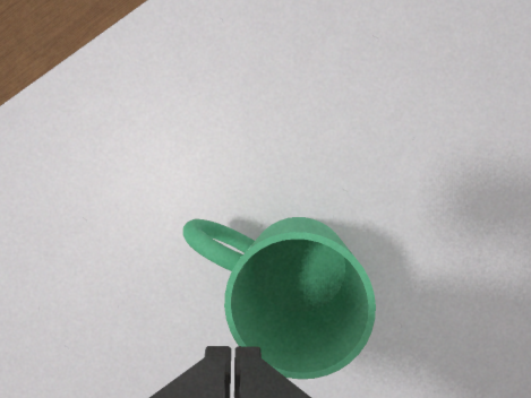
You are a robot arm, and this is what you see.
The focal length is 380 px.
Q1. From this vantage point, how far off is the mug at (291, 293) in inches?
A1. I'd say 9.8 in.

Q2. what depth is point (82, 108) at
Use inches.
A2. I'd estimate 10.3 in.

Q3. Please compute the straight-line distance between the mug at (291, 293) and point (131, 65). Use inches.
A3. About 7.4 in apart.

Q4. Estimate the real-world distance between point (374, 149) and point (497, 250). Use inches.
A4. That's roughly 3.8 in.

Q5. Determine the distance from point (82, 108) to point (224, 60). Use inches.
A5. The distance is about 4.2 in.

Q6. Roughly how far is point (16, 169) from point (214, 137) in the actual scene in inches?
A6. Somewhere around 5.9 in.

